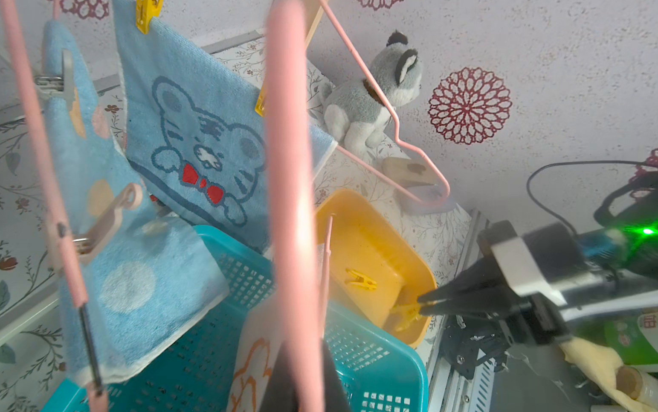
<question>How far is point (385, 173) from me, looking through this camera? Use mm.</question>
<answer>671 millimeters</answer>
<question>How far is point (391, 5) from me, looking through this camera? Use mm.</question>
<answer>641 millimeters</answer>
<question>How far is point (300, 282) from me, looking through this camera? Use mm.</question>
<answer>63 millimeters</answer>
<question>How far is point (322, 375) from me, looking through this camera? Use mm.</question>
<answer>74 millimeters</answer>
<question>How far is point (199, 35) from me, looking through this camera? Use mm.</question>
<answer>600 millimeters</answer>
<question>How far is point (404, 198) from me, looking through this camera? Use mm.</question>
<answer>658 millimeters</answer>
